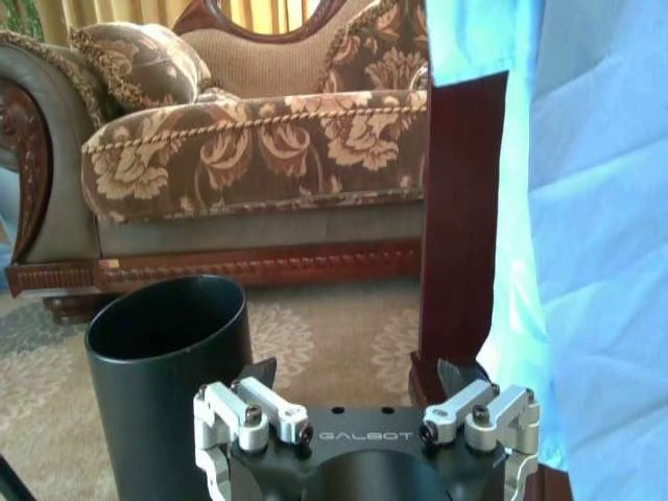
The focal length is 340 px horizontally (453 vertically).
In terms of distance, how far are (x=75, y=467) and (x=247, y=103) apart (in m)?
0.711

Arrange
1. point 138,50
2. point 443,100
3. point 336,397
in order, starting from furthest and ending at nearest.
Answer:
point 138,50
point 336,397
point 443,100

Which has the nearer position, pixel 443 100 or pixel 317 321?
pixel 443 100

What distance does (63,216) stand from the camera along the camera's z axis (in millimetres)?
962

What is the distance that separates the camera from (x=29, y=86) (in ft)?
2.923

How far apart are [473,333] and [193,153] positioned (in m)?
0.746

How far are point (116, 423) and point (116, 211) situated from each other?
604 mm

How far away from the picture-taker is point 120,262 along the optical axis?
39.37 inches

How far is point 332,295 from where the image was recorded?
112.6 cm

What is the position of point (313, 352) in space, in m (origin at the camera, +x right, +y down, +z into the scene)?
(-0.063, 0.189, 0.893)

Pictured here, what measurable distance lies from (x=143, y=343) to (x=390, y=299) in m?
0.708

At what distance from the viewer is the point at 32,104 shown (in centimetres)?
89.7

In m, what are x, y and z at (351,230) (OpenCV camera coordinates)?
(0.041, -0.059, 1.004)

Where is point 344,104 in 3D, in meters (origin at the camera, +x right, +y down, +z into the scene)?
(0.020, -0.301, 0.895)

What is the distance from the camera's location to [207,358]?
434 mm

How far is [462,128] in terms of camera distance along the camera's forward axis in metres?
0.586

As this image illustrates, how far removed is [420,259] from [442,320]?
0.372 metres

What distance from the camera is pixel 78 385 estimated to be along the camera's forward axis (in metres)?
0.824

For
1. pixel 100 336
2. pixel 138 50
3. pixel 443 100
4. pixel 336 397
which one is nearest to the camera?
pixel 100 336

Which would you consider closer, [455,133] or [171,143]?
[455,133]

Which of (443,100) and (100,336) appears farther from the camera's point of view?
(443,100)

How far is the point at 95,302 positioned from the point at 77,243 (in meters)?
0.153

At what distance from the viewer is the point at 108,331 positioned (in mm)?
504
